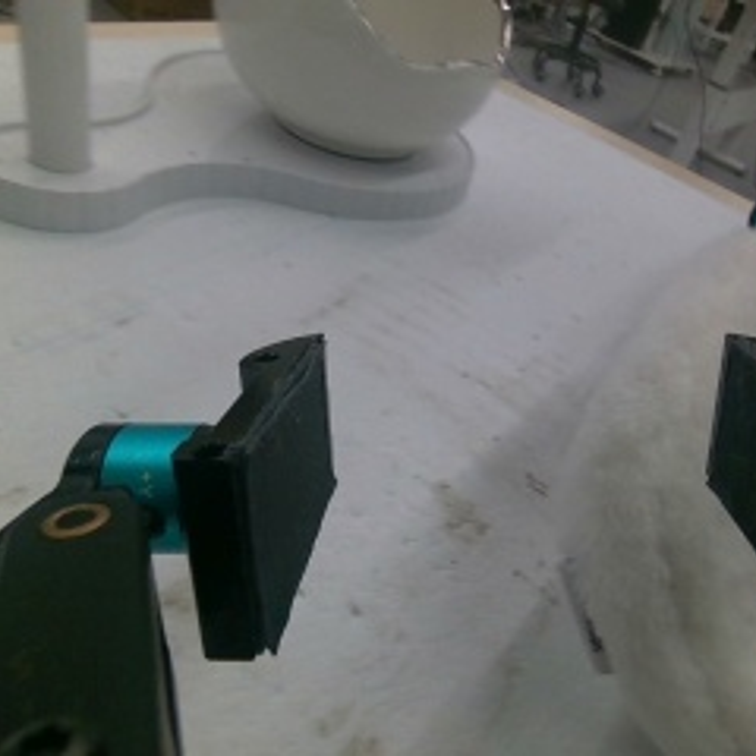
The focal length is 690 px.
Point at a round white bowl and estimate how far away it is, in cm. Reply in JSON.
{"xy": [373, 70], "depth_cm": 27.8}
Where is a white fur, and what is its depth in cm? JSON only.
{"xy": [729, 688], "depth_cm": 14.1}
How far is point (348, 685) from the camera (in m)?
0.15
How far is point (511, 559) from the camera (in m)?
0.19
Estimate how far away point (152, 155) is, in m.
0.27
